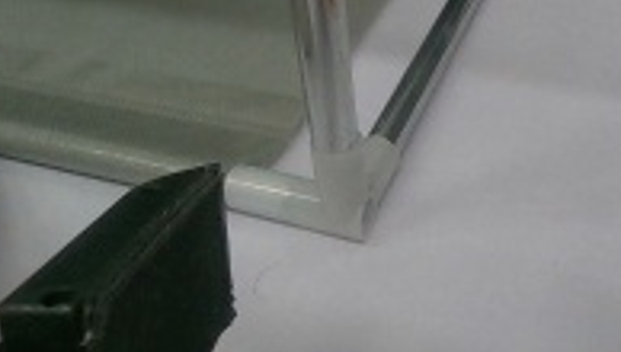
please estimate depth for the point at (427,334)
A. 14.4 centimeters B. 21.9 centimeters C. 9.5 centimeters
A.
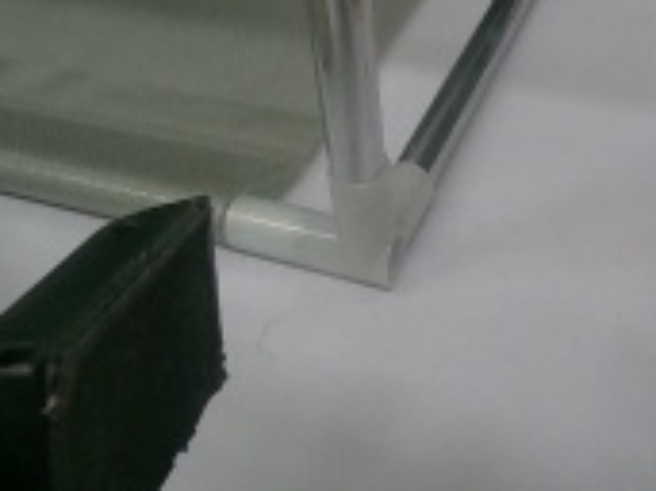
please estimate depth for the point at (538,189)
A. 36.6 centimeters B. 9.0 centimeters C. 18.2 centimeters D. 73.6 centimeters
C.
